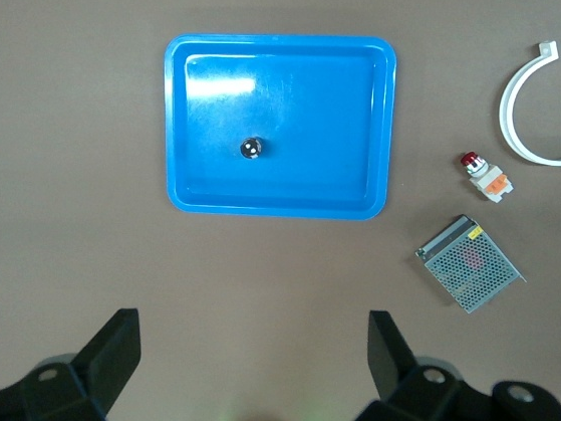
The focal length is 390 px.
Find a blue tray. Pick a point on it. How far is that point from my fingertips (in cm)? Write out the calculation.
Where the fingertips would meet: pixel (253, 332), depth ≈ 16.4 cm
Blue tray: pixel (311, 95), depth ≈ 58.9 cm
Forward = object depth - fingertip depth = 58.9 - 16.4 = 42.5 cm
Right of the fingertips ≈ 6.1 cm
Down from the fingertips ≈ -19.7 cm
Total distance = sqrt(forward^2 + right^2 + down^2) = sqrt(42.5^2 + 6.1^2 + (-19.7)^2) = 47.2 cm
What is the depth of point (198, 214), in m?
0.635
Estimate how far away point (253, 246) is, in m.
0.639
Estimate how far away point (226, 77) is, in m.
0.592
